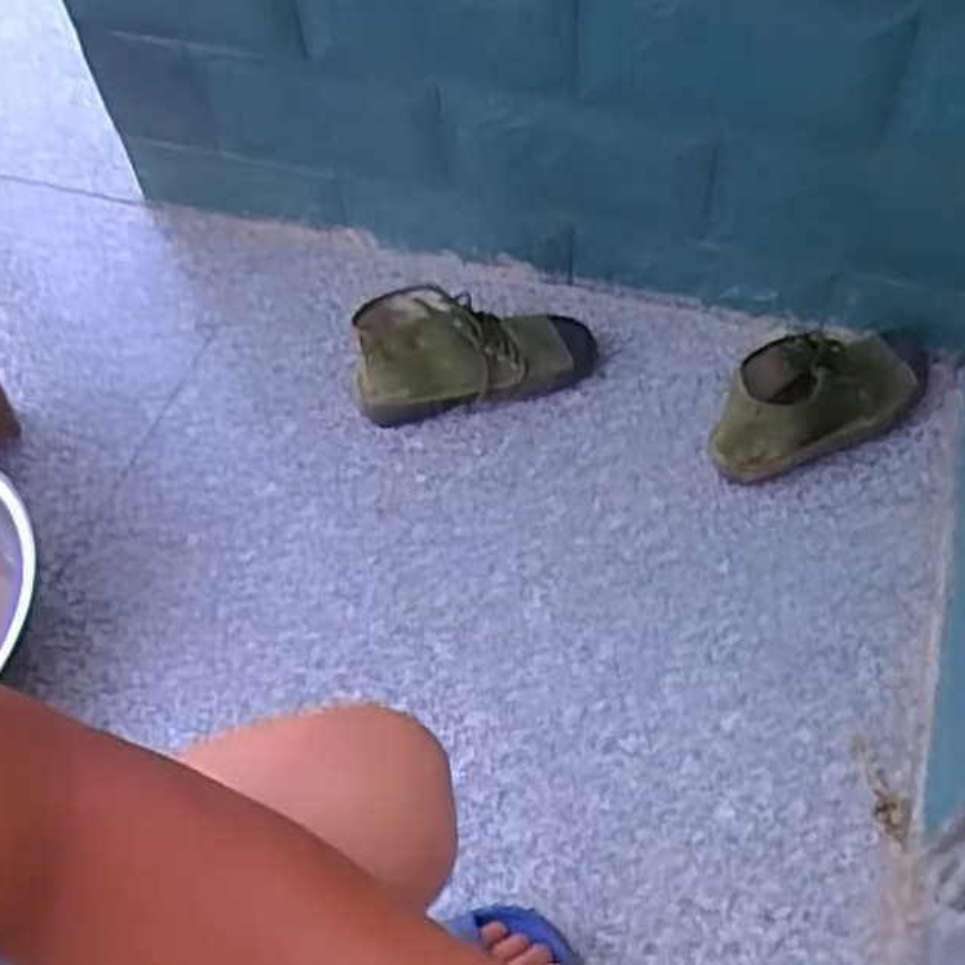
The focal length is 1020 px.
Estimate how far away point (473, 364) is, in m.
1.020
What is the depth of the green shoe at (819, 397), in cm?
102.6
